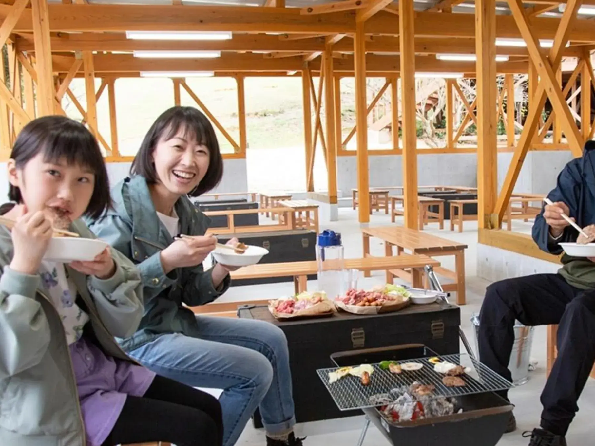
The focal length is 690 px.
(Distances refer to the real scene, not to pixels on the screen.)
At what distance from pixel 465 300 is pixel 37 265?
4481 mm

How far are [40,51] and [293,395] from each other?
585 cm

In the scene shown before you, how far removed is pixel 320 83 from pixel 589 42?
497 centimetres

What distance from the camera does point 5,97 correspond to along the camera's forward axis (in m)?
8.43

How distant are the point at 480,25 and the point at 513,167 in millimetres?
1254

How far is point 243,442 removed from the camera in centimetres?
304

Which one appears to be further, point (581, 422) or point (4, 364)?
point (581, 422)

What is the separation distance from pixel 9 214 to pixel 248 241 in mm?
4669

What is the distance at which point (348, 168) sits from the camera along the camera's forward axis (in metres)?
16.3

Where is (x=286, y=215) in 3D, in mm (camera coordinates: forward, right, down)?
(9431, -139, -89)

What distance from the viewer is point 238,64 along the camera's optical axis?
47.1 ft

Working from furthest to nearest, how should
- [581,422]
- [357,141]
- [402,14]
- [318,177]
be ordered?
[318,177]
[357,141]
[402,14]
[581,422]

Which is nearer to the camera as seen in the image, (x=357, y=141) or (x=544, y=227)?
(x=544, y=227)

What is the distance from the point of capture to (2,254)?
1.67m

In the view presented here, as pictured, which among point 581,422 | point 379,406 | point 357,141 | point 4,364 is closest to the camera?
point 4,364

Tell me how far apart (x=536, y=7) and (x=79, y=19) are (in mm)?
5931

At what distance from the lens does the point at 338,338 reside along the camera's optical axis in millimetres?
3094

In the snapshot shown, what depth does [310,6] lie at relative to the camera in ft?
30.9

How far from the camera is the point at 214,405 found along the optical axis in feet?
6.93

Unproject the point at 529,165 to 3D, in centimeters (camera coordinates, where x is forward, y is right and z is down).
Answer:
(1397, 477, -120)

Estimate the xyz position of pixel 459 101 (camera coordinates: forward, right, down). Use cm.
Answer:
(2226, 524, -393)

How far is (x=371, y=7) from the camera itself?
9.08 meters
